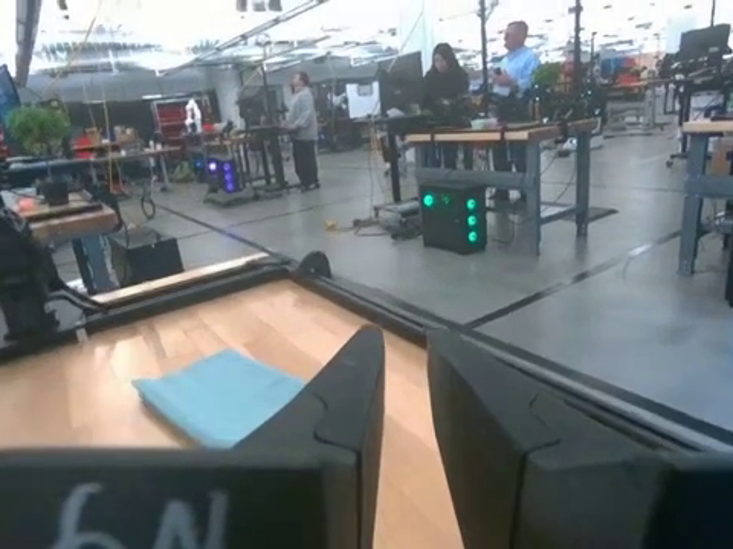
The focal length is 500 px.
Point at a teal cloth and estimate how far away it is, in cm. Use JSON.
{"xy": [217, 397], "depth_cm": 46.3}
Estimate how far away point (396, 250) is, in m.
3.903
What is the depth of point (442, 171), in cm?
368.2
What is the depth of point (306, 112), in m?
5.253
